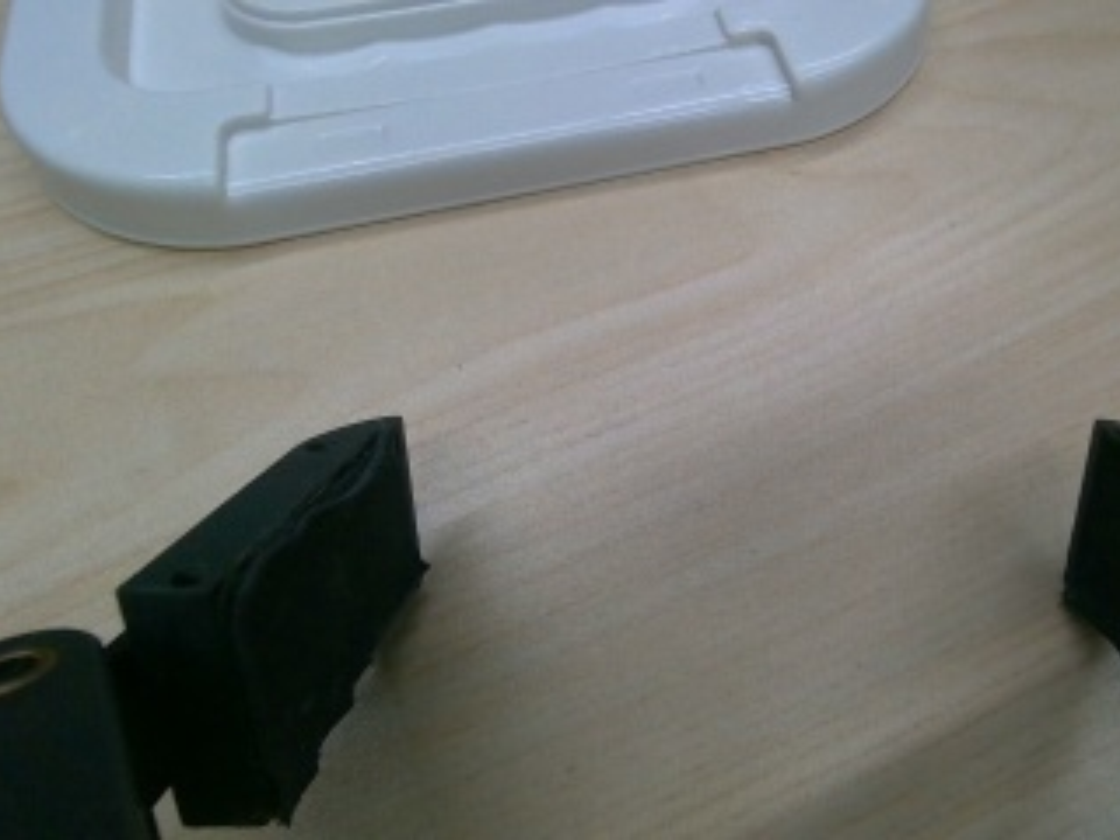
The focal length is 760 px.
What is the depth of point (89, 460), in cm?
11.0
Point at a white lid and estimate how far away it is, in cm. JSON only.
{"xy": [225, 120], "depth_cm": 12.4}
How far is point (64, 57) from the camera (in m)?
0.132
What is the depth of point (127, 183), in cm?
11.9
